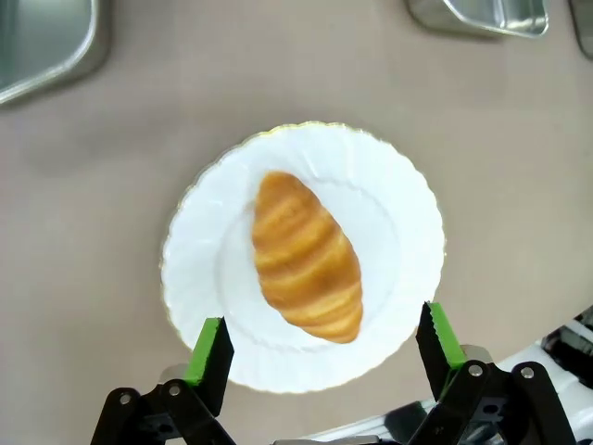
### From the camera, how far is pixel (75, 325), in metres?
~0.230 m.

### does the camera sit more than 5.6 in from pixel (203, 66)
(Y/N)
Y.

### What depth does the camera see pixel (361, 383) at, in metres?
~0.313 m.

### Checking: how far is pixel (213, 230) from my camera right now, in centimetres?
~22.5 cm.

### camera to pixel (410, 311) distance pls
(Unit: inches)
~11.1 in.

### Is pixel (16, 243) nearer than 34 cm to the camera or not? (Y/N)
Y.

